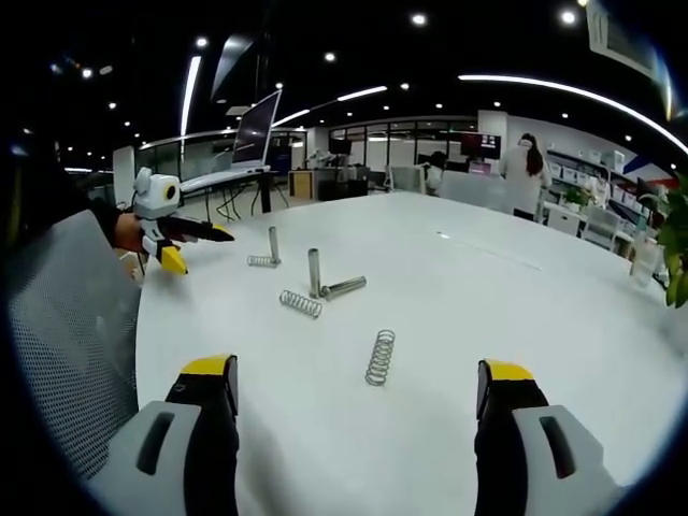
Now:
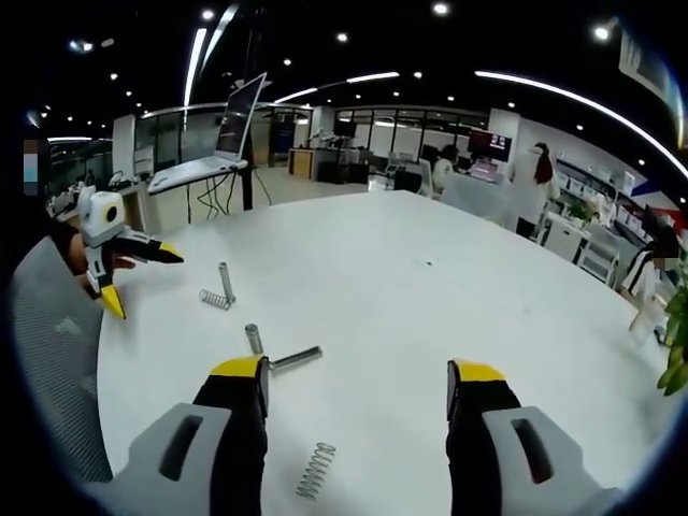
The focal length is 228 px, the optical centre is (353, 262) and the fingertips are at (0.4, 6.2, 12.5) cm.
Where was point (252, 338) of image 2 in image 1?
[313, 258]
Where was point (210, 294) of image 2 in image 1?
[257, 257]
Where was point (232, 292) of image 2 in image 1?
[278, 255]
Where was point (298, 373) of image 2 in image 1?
[349, 296]
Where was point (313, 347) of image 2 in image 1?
[359, 277]
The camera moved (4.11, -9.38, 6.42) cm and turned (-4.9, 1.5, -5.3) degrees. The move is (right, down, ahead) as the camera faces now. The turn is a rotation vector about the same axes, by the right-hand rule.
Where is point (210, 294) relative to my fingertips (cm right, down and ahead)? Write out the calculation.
Same point in image 1: (257, 257)
Lens distortion: too large to triangulate
Estimated depth: about 27.5 cm
Right of the camera: about -20.3 cm
Down from the camera: about 4.5 cm
From the fingertips = (right, down, depth) - fingertips = (-20.3, 4.5, 27.5) - (0.4, 6.2, 12.5) = (-20.7, -1.7, 15.0) cm
Would the fingertips close on that exact spot? no
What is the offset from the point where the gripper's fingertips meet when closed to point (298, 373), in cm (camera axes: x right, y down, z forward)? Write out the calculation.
Same point in image 1: (349, 296)
Lens distortion: too large to triangulate
Estimated depth: about 20.5 cm
Right of the camera: about -5.5 cm
Down from the camera: about 11.2 cm
From the fingertips = (right, down, depth) - fingertips = (-5.5, 11.2, 20.5) - (0.4, 6.2, 12.5) = (-5.9, 5.0, 8.0) cm
Would the fingertips close on that exact spot? no
